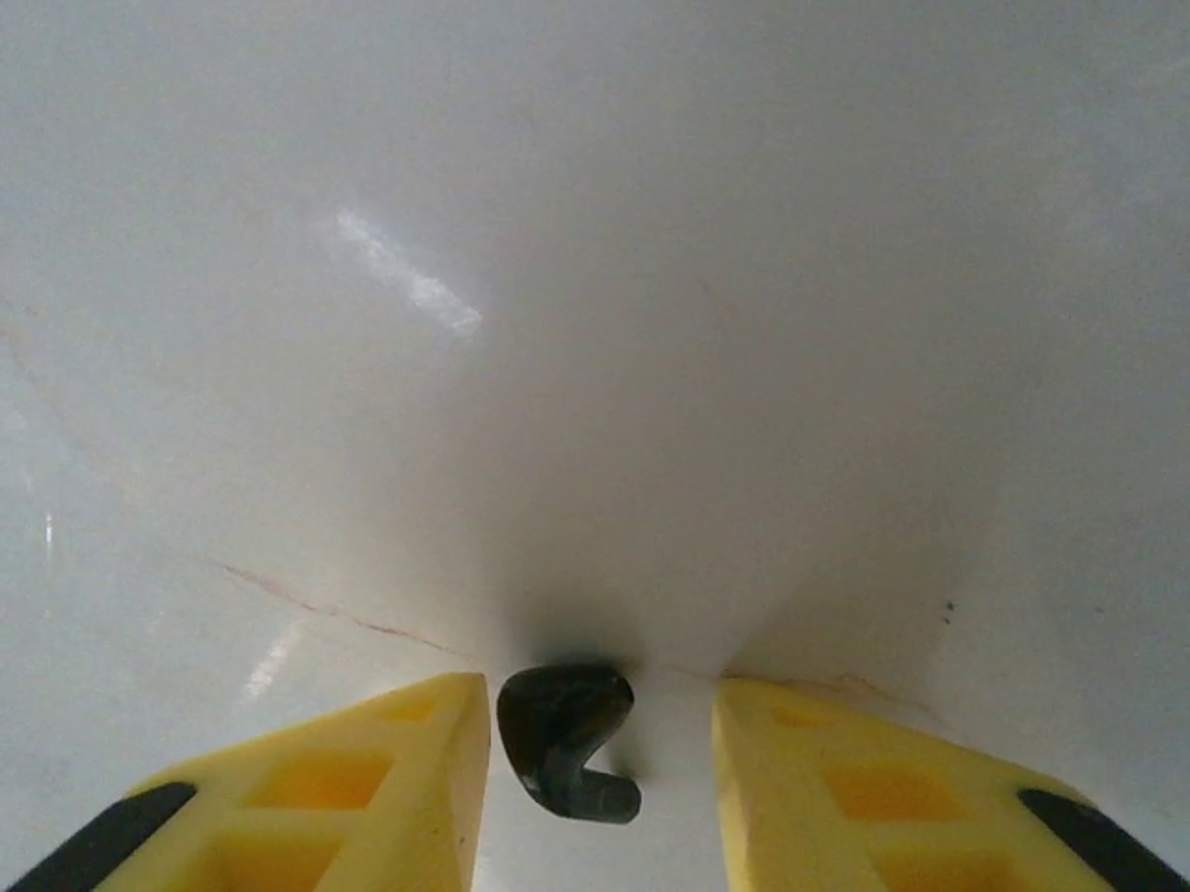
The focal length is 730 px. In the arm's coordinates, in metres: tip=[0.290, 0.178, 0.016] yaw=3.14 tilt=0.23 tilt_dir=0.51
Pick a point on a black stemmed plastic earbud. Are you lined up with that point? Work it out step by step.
Black stemmed plastic earbud: at (560, 714)
Spot straight below the gripper: (601, 707)
Gap right in the image ~ -0.004 m
Gap up in the image ~ 0.006 m
Image right, in the arm's axes = (cos(yaw), sin(yaw)) = (cos(3.14), sin(3.14)) = (-1.000, 0.002)
Image up, in the arm's axes = (-sin(yaw), cos(yaw)) = (-0.002, -1.000)
Move = gap right * image right + gap up * image up = -0.004 * (-1.000, 0.002) + 0.006 * (-0.002, -1.000) = (0.004, -0.006) m
New position = tip + move = (0.290, 0.178) + (0.004, -0.006) = (0.294, 0.172) m
Distance to move = sqrt(0.004**2 + (-0.006)**2) = 0.007 m
Lined up (within 0.02 m)? 0.007 < 0.02, so yes
